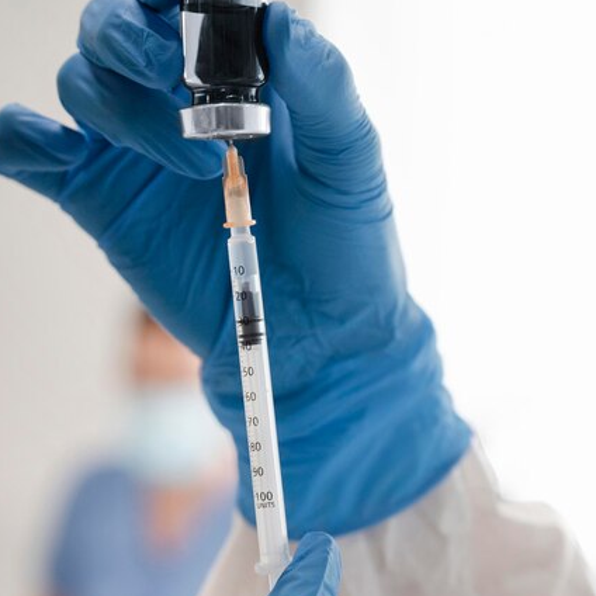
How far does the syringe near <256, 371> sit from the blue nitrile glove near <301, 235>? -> Around 2 inches.
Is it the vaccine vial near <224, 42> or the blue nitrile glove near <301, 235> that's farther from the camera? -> The blue nitrile glove.
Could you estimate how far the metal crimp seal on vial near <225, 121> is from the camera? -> Around 13 inches.
